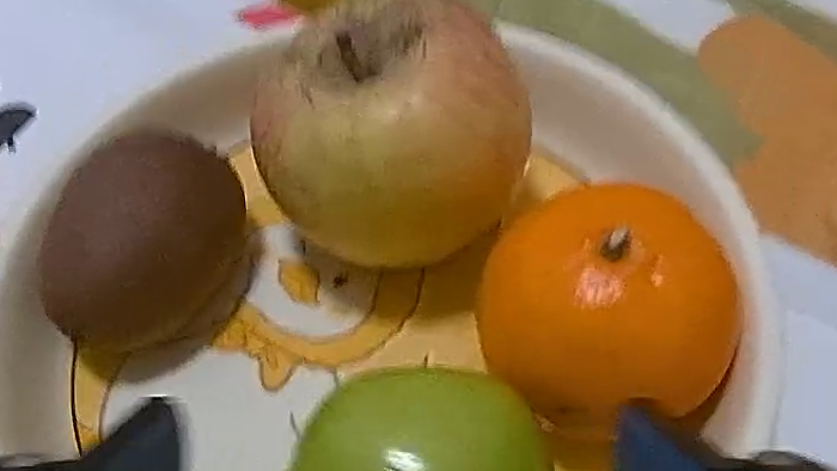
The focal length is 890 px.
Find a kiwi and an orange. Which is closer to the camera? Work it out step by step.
Kiwi: pixel (141, 239), depth ≈ 21.9 cm
Orange: pixel (608, 293), depth ≈ 18.5 cm
Depths: 18.5 < 21.9
Closer: orange
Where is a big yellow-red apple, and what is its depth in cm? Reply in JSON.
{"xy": [392, 126], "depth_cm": 20.3}
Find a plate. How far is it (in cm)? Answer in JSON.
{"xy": [355, 328], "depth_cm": 23.7}
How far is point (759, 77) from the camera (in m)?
0.534
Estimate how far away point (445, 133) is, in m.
0.203
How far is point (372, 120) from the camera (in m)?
0.204
